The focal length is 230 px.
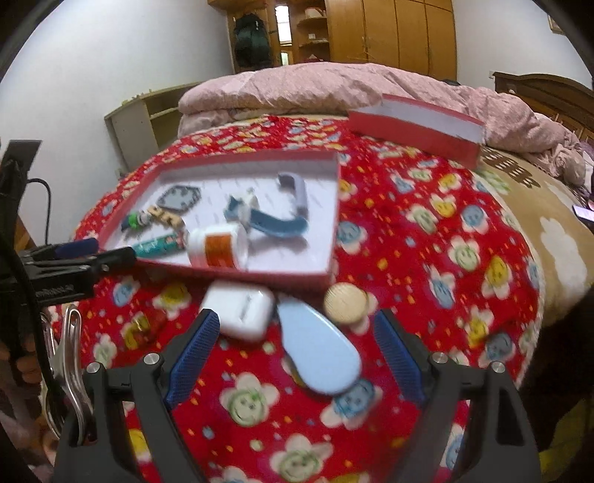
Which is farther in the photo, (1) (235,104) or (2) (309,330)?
(1) (235,104)

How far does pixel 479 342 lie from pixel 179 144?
2.474 feet

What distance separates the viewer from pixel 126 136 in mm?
1069

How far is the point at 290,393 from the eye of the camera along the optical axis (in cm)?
13.4

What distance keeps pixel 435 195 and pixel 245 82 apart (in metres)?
0.850

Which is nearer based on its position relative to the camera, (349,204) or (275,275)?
(275,275)

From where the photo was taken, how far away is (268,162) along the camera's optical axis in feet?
0.922

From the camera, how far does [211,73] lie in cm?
201.0

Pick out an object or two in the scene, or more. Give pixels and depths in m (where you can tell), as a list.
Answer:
- shallow red-rimmed cardboard box (289, 276): 0.158 m
- white plastic case (238, 310): 0.156 m
- tray (330, 231)

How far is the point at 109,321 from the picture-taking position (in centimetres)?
17.2

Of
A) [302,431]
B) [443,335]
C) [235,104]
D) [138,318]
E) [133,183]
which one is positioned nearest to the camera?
[302,431]

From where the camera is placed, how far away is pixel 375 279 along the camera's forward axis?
0.586ft

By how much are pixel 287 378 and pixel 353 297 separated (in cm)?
7.6

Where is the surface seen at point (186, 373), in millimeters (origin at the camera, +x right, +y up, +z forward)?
(-43, -47, 71)

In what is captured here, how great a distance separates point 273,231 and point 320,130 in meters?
0.366

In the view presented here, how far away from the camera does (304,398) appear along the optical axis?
13.0 centimetres

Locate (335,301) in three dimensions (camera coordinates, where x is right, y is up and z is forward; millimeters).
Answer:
(28, -37, 162)

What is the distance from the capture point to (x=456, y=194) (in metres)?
0.220
